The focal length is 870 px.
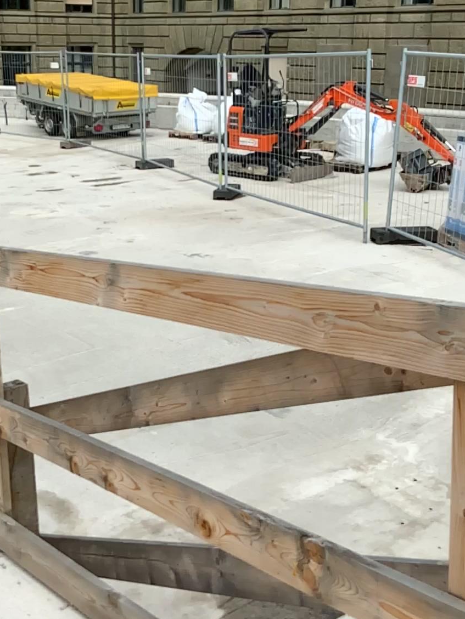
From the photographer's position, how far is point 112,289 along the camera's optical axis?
213cm

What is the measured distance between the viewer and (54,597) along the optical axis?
2.68 meters

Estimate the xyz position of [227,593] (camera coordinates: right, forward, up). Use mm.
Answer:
(-23, 3592, -1157)

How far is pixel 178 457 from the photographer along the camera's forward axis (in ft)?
15.7

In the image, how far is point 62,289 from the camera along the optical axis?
2.32 meters

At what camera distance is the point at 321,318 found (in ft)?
5.30

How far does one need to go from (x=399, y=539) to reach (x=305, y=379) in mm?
2387

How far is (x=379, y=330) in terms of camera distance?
152cm

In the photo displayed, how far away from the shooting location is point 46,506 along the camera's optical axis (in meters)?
4.21

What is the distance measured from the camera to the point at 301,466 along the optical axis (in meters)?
4.65

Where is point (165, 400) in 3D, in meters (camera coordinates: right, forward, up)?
(-0.18, 2.35, -0.24)

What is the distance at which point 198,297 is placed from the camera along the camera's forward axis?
6.19ft

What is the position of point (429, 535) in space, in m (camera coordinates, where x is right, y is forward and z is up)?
(0.91, 4.11, -1.05)
